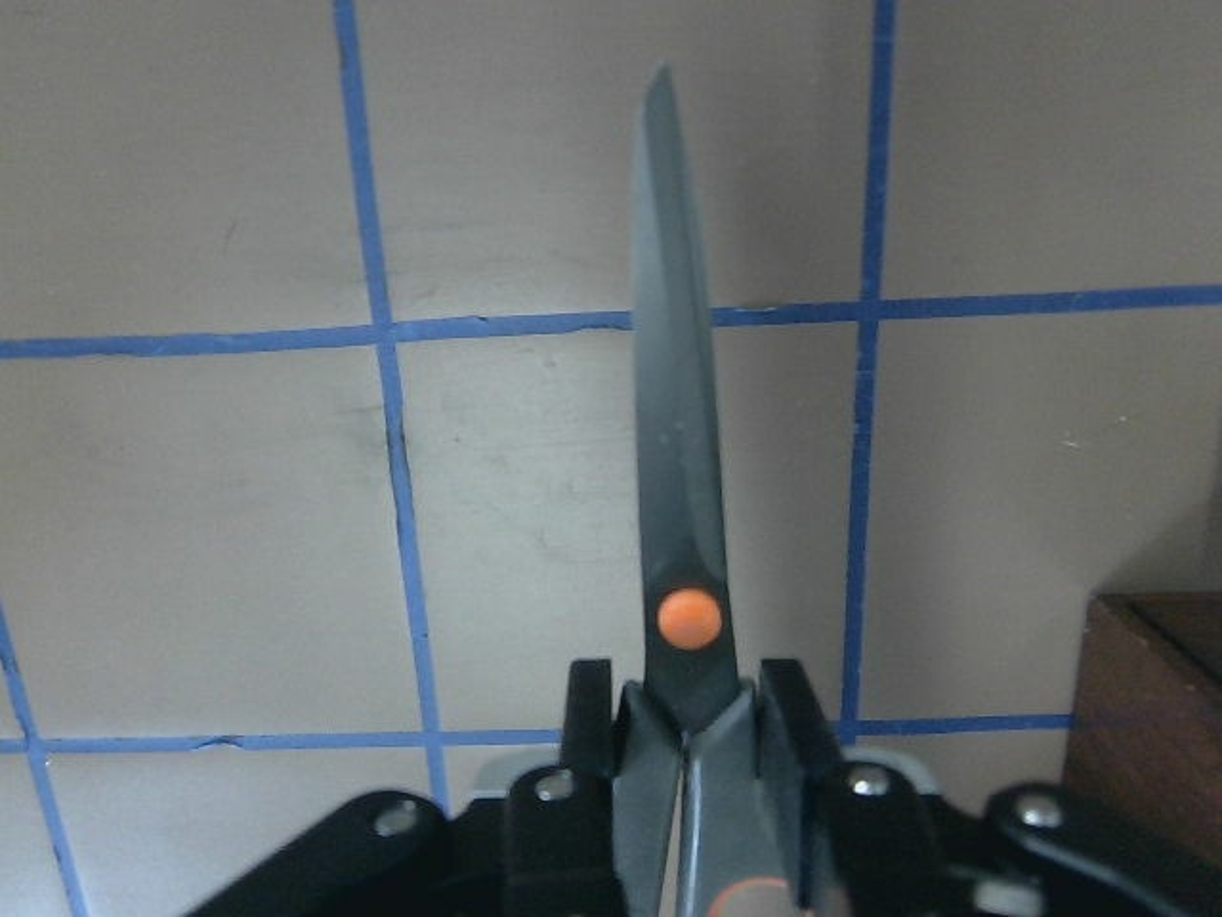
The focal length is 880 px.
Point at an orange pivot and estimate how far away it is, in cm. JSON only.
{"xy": [690, 612], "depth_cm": 14.3}
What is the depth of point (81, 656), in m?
0.50
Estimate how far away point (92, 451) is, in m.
0.47
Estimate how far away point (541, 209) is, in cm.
42.7
